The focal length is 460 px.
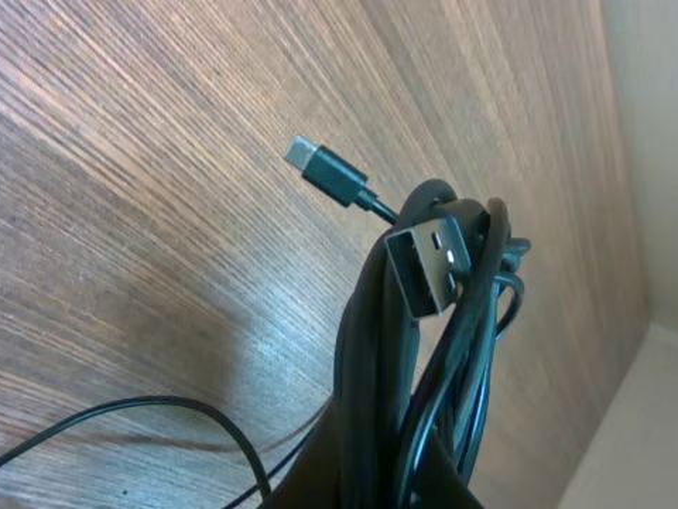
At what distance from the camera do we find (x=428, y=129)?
0.30 m

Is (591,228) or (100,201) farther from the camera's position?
(591,228)

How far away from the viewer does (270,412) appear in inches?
10.97

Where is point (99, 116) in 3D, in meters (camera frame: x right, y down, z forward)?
(-0.092, -0.053, 0.185)

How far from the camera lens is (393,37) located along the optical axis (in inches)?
10.23

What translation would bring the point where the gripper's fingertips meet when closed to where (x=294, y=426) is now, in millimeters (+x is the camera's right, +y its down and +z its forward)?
(-35, 75, 200)

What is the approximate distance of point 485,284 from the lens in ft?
0.29

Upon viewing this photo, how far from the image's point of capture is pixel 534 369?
50.4 cm

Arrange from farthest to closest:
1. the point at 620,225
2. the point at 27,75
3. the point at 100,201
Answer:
1. the point at 620,225
2. the point at 100,201
3. the point at 27,75

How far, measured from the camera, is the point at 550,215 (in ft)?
1.41

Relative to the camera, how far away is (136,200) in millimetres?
201

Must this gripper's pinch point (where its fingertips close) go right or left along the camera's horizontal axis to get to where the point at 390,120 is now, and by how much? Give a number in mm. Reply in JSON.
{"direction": "right", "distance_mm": 24}

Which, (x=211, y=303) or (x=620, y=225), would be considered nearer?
(x=211, y=303)

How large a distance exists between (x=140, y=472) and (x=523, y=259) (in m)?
0.35

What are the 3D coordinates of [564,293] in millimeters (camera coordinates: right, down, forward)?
(258, 44, 502)

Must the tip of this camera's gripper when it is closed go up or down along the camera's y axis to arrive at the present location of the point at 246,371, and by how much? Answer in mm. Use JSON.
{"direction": "down", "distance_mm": 31}

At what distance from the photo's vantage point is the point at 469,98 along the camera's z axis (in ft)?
1.03

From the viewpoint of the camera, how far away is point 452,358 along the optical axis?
0.260 feet

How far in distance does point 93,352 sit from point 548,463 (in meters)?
0.64

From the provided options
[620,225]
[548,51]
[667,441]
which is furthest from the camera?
[667,441]

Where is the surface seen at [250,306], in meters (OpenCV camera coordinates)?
(-0.047, 0.028, 0.251)

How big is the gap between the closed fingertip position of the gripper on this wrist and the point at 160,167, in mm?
154

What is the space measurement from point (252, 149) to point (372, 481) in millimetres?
185

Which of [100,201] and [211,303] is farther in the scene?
[211,303]

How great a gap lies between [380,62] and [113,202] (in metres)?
0.16

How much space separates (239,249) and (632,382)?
0.80 metres

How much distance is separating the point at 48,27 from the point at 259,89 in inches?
3.25
